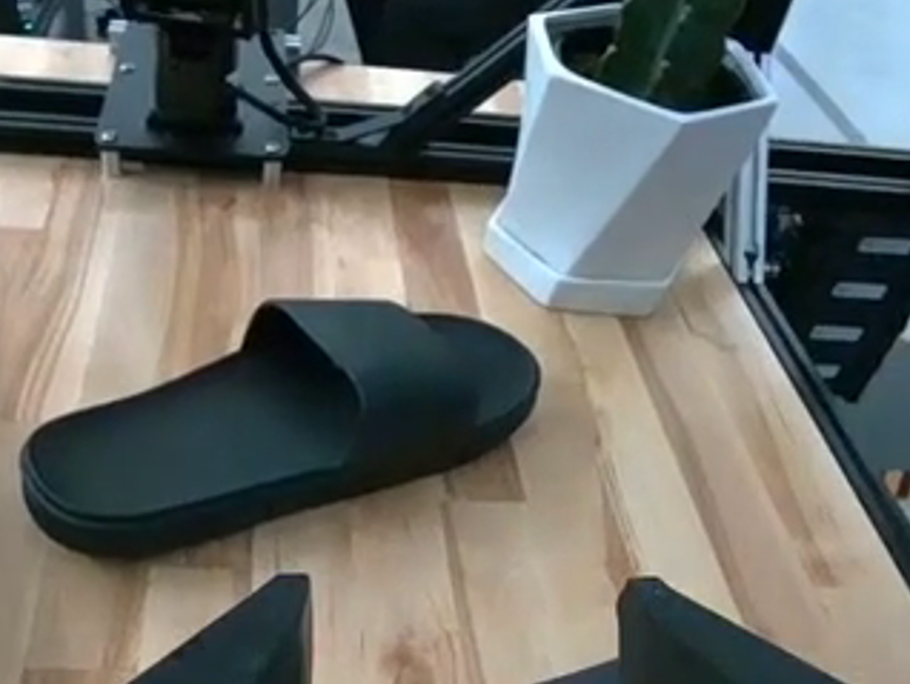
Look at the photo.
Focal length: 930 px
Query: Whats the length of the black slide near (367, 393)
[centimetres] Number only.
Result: 25.4
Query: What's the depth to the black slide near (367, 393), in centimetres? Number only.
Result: 40.7
